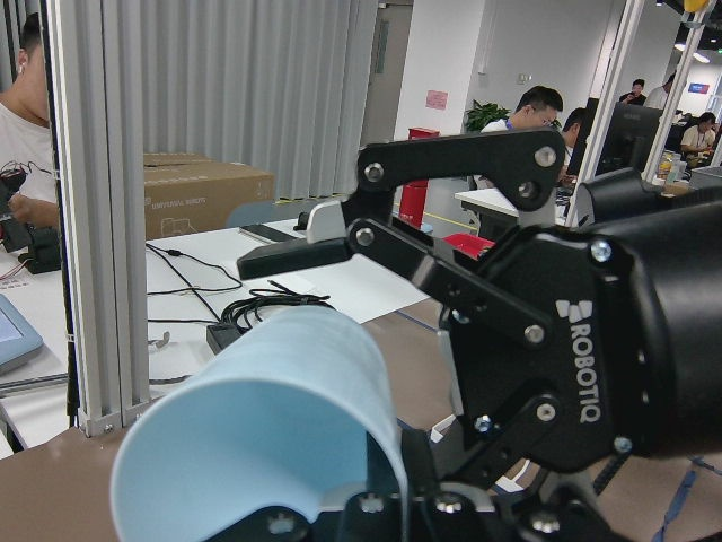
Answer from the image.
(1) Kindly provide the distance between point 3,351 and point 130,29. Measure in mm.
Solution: roughly 529 millimetres
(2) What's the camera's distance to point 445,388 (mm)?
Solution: Roughly 707 millimetres.
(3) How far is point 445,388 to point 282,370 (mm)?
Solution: My estimate is 605 millimetres.
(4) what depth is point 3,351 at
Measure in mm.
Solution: Close to 720 millimetres.
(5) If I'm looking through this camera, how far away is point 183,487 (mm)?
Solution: 154 millimetres.
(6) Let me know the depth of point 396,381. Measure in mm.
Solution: That's 709 millimetres.
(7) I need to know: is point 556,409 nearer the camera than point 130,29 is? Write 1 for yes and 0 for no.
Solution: 1
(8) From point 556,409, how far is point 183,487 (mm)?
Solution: I get 114 millimetres.
